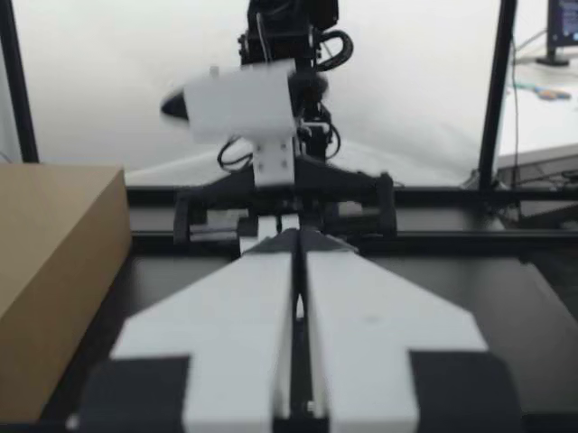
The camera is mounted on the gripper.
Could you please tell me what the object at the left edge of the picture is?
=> It is a plain brown box that looks like cardboard.
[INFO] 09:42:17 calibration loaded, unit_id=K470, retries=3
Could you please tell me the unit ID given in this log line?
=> The unit ID is K470.
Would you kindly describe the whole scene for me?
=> A white and black gripper points forward over a dark surface bordered by a black frame. Facing it is another white and black robotic device with cables, in front of a pale, translucent backdrop. Part of a white desk with a screen on it shows at the upper right.
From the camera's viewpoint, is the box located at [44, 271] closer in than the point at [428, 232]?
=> Yes
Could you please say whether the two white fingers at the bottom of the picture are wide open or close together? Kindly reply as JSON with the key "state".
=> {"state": "close together"}
